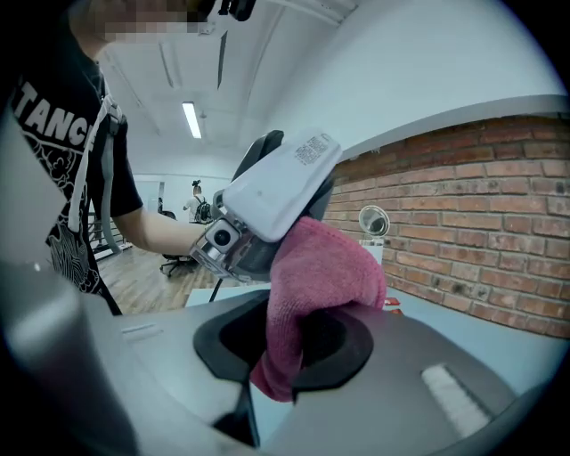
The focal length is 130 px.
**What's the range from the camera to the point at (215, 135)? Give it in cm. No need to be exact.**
301 cm

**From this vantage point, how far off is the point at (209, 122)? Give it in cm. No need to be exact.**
243 cm

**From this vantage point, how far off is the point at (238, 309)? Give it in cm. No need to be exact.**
7 cm

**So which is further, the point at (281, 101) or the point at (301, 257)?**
the point at (281, 101)

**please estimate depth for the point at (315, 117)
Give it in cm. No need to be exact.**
84 cm

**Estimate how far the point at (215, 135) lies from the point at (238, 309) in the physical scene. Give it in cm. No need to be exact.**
432 cm

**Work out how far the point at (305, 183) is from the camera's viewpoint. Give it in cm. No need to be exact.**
9 cm

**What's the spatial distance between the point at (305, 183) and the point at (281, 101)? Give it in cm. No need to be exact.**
231 cm

